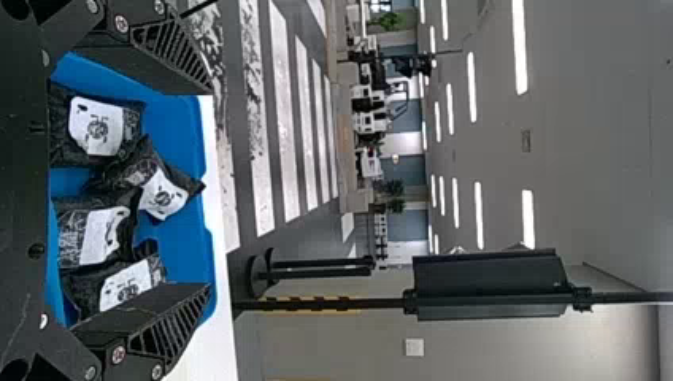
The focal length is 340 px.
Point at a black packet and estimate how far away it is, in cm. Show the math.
Location: (94, 123)
Edge pixels: (96, 97), (96, 165)
Size in the image = 165 - 97 = 68 px
True size ≈ 7.4 cm
Depth = focal length × true size / size in the image = 340 × 7.4 / 68 = 37.0 cm
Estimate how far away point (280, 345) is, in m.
2.598
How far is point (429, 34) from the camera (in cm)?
831.1
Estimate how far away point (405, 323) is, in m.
2.433
